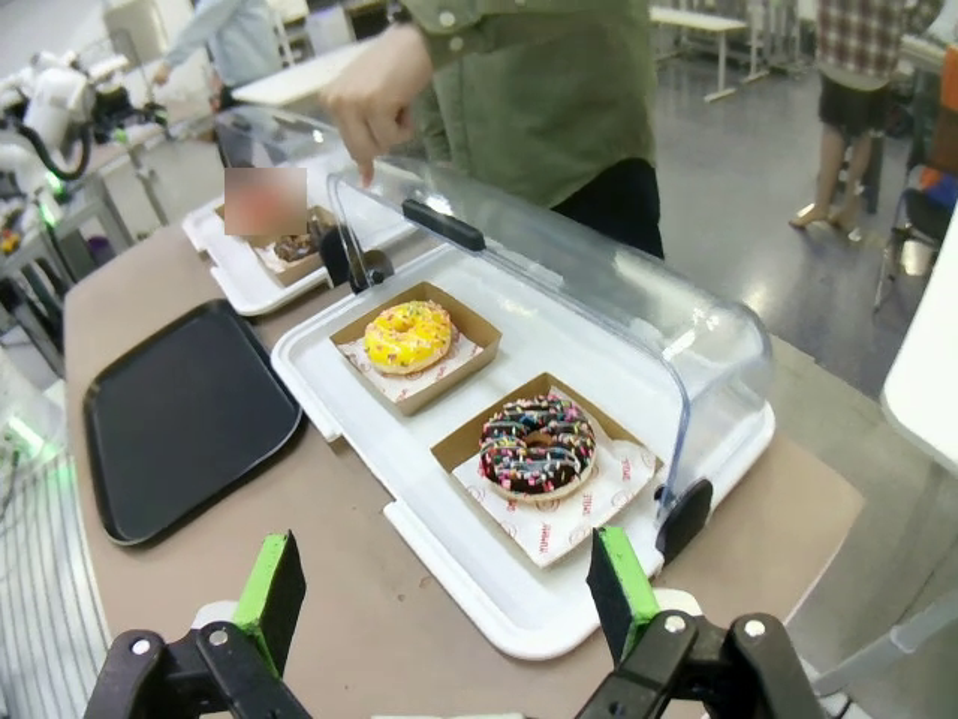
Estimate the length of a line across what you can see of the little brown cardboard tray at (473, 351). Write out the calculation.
Physical size ≈ 12.7 cm
Edge pixels: (364, 379), (471, 309)
Size in the image = √((471 - 364)² + (379 - 309)²) = 128 px
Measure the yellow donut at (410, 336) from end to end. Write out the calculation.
Physical size ≈ 8.9 cm
Edge pixels: (366, 351), (451, 323)
Size in the image = √((451 - 366)² + (351 - 323)²) = 89 px
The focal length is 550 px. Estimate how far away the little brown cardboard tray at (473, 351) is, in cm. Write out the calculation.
Depth = focal length · physical size / size in the image = 550 · 12.7 / 128 = 54.6 cm
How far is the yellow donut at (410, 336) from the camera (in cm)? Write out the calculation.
Depth = focal length · physical size / size in the image = 550 · 8.9 / 89 = 55.0 cm
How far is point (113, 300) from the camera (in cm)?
78.7
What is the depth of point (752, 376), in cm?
31.7
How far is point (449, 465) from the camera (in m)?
0.445
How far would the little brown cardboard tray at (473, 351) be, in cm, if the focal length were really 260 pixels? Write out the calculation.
Depth = focal length · physical size / size in the image = 260 · 12.7 / 128 = 25.8 cm
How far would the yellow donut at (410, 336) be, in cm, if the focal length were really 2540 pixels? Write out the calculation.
Depth = focal length · physical size / size in the image = 2540 · 8.9 / 89 = 254.0 cm
